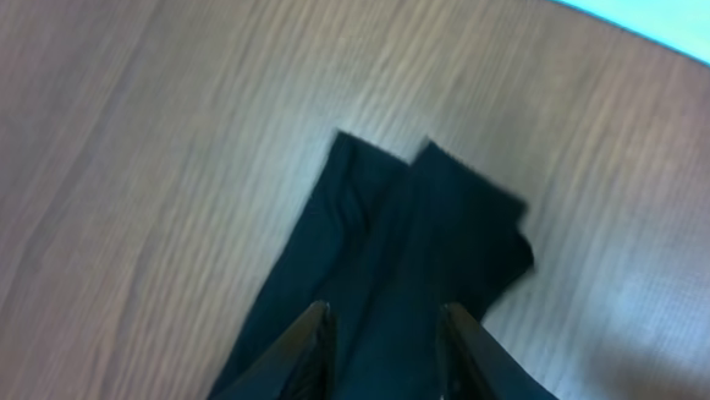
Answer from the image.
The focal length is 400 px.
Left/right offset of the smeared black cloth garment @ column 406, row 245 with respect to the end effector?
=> right by 1.6 cm
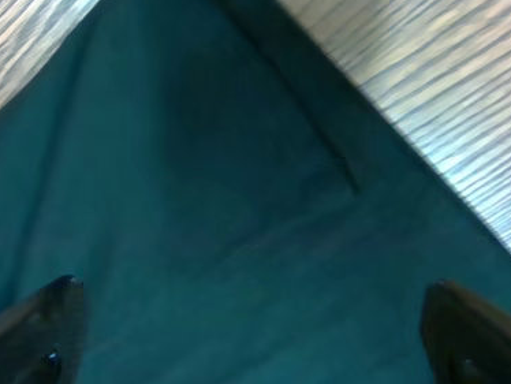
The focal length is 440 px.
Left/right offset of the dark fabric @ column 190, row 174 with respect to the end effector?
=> left by 3.4 cm
